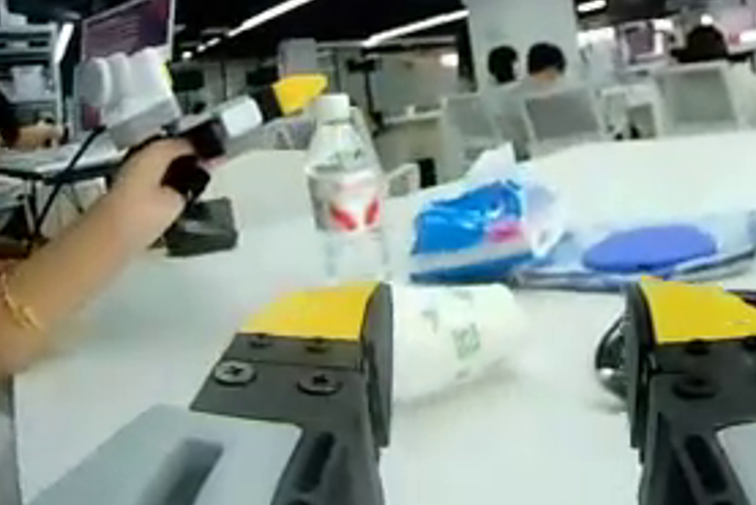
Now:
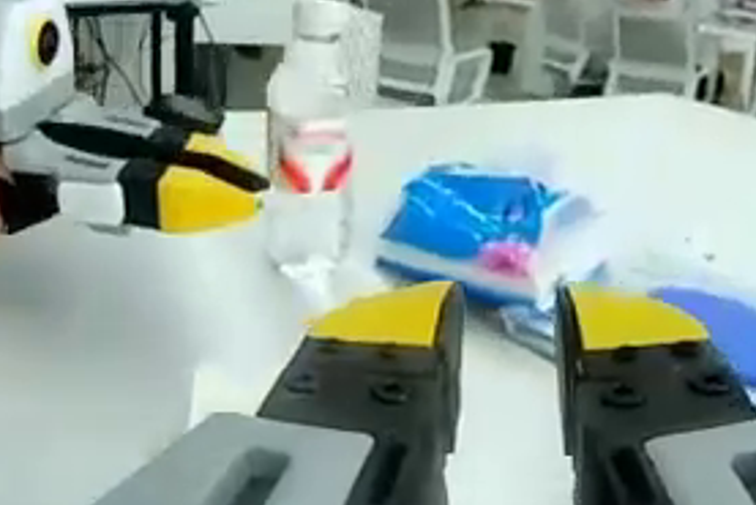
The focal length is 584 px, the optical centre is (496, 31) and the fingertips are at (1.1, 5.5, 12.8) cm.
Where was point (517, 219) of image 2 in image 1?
[502, 207]
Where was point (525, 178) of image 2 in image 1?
[496, 181]
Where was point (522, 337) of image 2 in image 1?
[532, 282]
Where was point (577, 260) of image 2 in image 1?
[551, 221]
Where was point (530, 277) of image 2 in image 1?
[523, 235]
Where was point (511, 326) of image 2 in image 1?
[522, 278]
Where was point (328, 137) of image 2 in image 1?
[361, 186]
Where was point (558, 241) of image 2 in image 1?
[535, 212]
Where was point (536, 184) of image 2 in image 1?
[505, 181]
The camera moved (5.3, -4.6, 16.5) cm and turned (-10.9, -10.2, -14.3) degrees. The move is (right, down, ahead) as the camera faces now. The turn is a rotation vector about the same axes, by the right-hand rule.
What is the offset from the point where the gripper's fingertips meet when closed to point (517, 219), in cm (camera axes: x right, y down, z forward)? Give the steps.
Same point in image 1: (502, 207)
Lens distortion: small
Without the rotation = (502, 207) rotated by (10.9, 10.2, 14.3) degrees = (575, 102)
Disparity in y = 102 - 219 = -117 px
Pixels from centre = 102 - 31 = 71 px
Depth = (focal length × move down - pixels from centre × move ahead) / disparity = (584 × (-4.6) - 71 × 16.5) / (-117) = (-2686.4 - 1171.5) / (-117) = -3857.9 / (-117) = 33.0 cm
Right of the camera ≈ 1.2 cm
Down from the camera ≈ 11.0 cm
Offset = (right, down, depth) - fingertips = (1.2, 11.0, 33.0) - (1.1, 5.5, 12.8) = (0.1, 5.5, 20.2) cm
If I closed now, would that point be between the fingertips? no
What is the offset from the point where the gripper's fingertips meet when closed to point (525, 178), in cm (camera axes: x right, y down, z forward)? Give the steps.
Same point in image 1: (496, 181)
Lens distortion: small
Without the rotation = (496, 181) rotated by (10.9, 10.2, 14.3) degrees = (576, 77)
Disparity in y = 77 - 178 = -101 px
Pixels from centre = 77 - 31 = 46 px
Depth = (focal length × move down - pixels from centre × move ahead) / disparity = (584 × (-4.6) - 46 × 16.5) / (-101) = (-2686.4 - 759) / (-101) = -3445.4 / (-101) = 34.1 cm
Right of the camera ≈ 1.7 cm
Down from the camera ≈ 8.8 cm
Offset = (right, down, depth) - fingertips = (1.7, 8.8, 34.1) - (1.1, 5.5, 12.8) = (0.6, 3.3, 21.3) cm
If I closed now, would that point be between the fingertips? no
